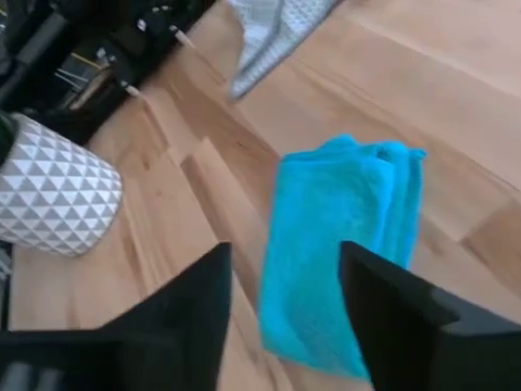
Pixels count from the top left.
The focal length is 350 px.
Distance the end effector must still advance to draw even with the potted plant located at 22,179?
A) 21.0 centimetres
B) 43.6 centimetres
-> A) 21.0 centimetres
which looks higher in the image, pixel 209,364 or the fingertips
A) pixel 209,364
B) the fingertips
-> B) the fingertips
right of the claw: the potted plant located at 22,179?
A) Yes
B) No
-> B) No
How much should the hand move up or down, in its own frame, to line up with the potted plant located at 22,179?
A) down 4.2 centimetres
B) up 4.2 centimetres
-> A) down 4.2 centimetres
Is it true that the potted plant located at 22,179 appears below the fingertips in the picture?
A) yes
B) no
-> B) no
